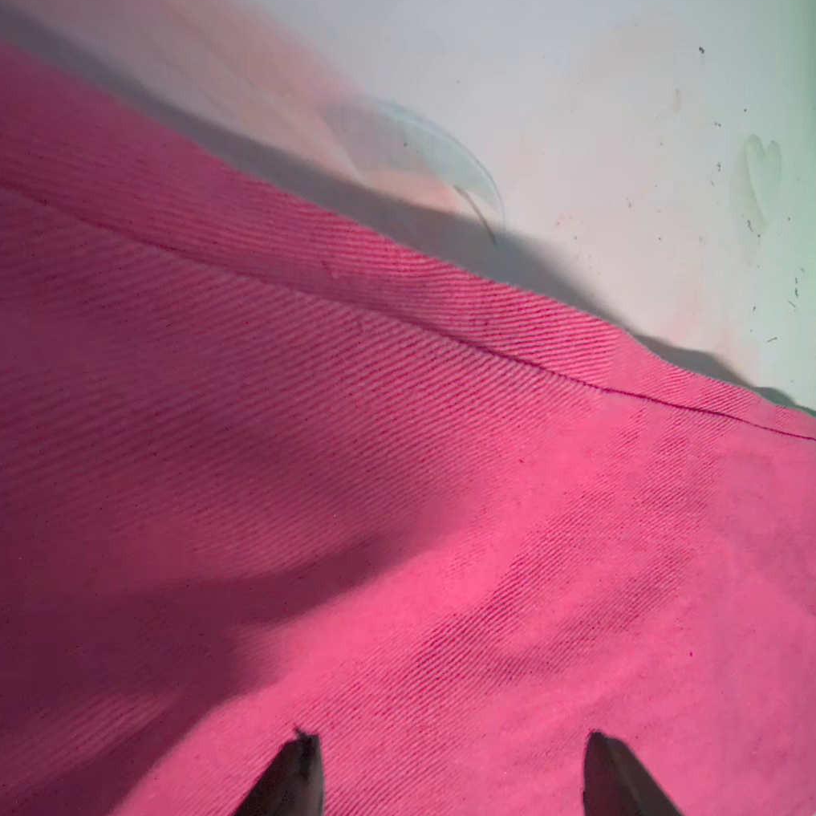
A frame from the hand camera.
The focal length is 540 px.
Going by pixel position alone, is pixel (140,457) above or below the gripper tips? above
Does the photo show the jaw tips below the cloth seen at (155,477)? yes
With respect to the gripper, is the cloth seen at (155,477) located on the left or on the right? left
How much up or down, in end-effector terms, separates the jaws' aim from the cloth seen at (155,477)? up by 4.0 centimeters
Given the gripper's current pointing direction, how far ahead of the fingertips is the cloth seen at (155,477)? 1.8 centimeters
